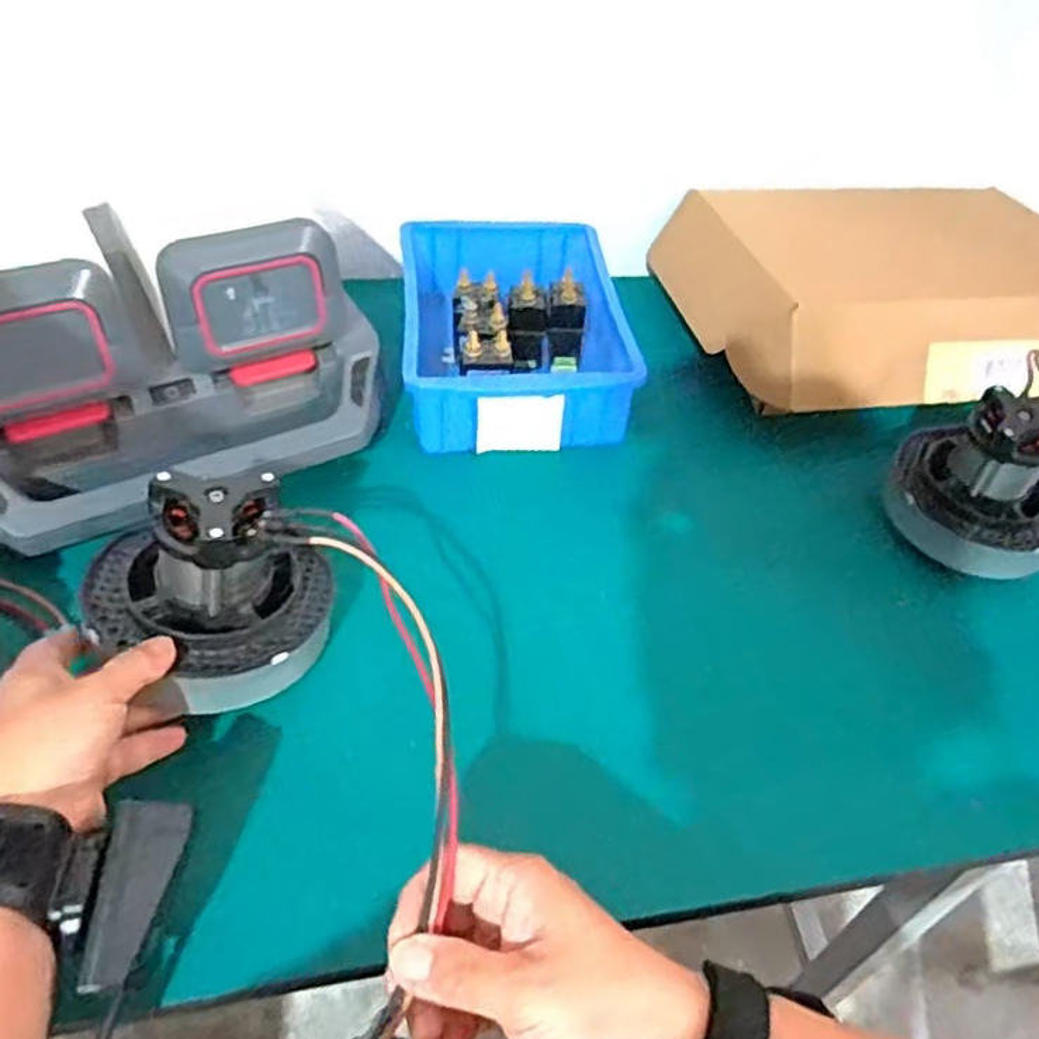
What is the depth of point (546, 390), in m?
0.642
